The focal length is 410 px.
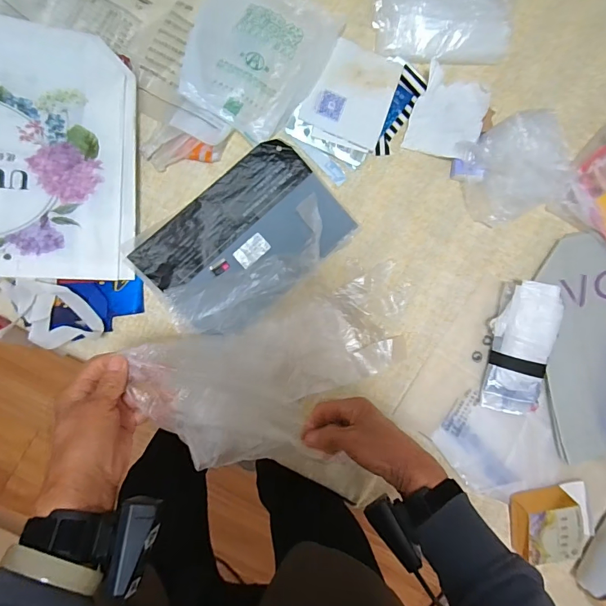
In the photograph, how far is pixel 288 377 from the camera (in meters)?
0.593

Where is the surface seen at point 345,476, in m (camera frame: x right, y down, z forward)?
(0.068, 0.269, 0.649)

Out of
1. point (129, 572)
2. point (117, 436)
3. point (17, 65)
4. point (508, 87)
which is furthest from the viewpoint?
point (508, 87)

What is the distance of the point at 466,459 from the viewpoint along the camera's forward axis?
2.060 feet

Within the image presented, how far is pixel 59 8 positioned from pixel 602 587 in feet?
3.609

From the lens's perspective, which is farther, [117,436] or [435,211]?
[435,211]

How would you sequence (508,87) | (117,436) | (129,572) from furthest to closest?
1. (508,87)
2. (117,436)
3. (129,572)

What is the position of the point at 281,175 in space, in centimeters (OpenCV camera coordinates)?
(-3.0, -18.4, 57.7)

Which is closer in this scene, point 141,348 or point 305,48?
point 141,348

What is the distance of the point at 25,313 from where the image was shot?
557mm

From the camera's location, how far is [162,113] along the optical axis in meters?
0.551

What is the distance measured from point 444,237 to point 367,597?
18.72 inches

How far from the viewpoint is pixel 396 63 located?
0.561 m

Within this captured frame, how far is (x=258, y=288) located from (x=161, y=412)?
0.228 meters

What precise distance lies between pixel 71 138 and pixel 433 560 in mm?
632

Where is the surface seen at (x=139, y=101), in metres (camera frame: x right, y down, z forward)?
(-0.223, -0.278, 0.553)

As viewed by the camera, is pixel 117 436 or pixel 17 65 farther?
pixel 17 65

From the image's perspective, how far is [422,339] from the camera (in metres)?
0.629

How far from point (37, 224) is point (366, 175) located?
45.0 cm

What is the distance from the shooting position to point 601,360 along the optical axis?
628 mm

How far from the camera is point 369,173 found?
0.597 meters

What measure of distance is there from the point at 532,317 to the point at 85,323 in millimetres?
635

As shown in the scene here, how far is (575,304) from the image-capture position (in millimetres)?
620
